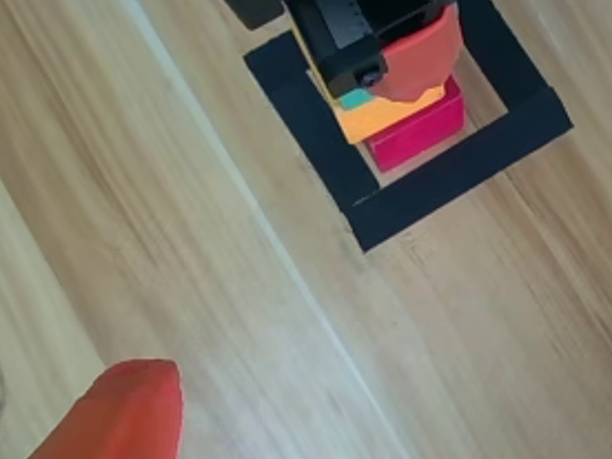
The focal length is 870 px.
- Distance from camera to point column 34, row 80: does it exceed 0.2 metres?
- yes
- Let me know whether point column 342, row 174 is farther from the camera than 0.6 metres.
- no
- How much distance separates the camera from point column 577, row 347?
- 0.342 metres
